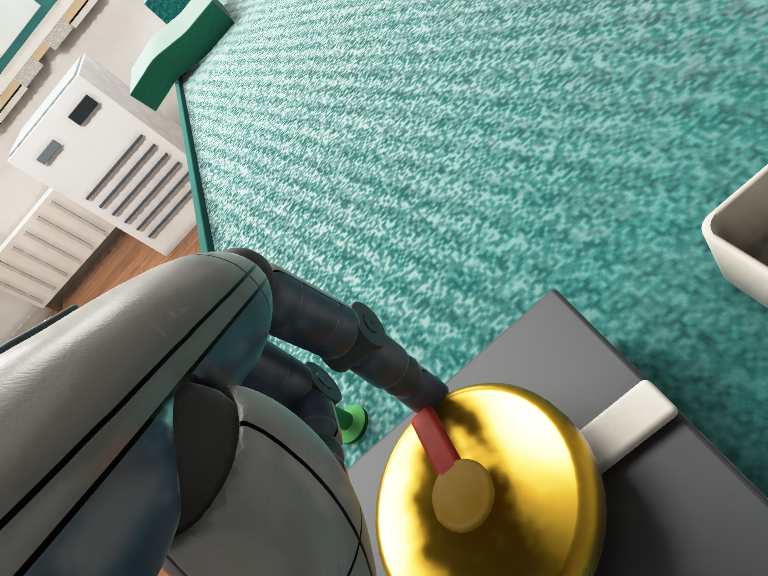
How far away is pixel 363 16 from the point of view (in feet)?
1.98

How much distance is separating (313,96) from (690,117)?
40.3cm

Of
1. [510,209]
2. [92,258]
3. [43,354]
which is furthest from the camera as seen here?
[92,258]

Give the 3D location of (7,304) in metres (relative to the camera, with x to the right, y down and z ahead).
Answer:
(-2.662, 0.117, 3.902)

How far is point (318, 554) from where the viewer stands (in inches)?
3.29

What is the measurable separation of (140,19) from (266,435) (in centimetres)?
377.2

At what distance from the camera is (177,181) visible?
2854 mm

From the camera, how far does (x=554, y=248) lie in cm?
28.2

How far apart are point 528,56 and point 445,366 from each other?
0.23 meters

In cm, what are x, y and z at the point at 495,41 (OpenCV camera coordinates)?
(8.3, -18.4, 41.2)

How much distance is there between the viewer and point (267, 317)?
11.4 cm

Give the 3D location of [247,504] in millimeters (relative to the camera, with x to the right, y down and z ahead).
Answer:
(-19, 30, 77)

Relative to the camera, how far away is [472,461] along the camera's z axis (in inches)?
6.23

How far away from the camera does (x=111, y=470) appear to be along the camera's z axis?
0.06 meters

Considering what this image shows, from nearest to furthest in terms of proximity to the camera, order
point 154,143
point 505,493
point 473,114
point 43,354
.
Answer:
point 43,354 < point 505,493 < point 473,114 < point 154,143

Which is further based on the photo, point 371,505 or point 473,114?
point 473,114

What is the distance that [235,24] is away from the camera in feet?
3.17

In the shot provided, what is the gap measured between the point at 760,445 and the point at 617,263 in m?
0.10

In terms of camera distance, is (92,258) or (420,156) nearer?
(420,156)

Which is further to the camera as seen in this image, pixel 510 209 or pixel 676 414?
pixel 510 209

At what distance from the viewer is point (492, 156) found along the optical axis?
34.9 cm

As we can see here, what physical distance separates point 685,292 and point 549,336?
72 millimetres

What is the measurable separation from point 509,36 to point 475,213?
0.16 metres
